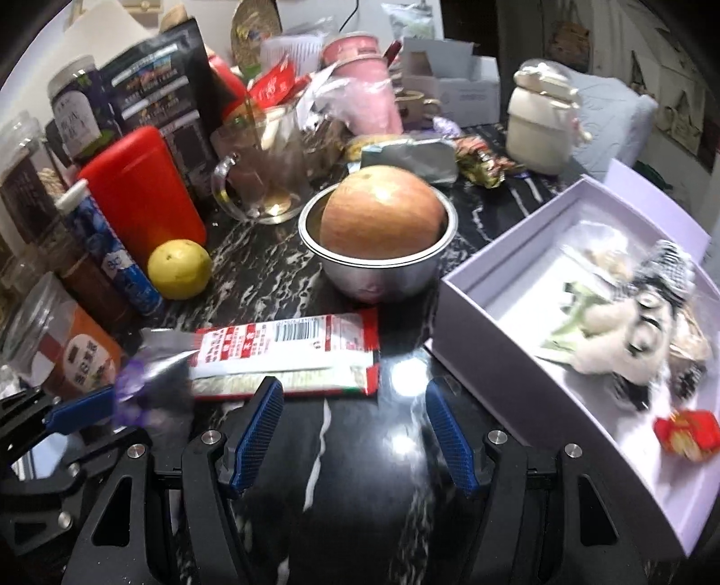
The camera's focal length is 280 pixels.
Pixel <487, 158> has a depth from the camera of 247 mm.
Straight-line distance, pixel <487, 158> to pixel <483, 432>: 285 mm.
The straight-line distance between pixel <423, 309> and pixel <258, 337> is 110 mm.
The z-distance from the camera to pixel <189, 331> is 197 mm.
Out of pixel <241, 173> and pixel <483, 432>, closest to the camera is pixel <483, 432>.
The estimated depth of pixel <423, 309> from the camera is 180 mm.
Pixel <246, 209> has a depth from the camera of 240 mm.
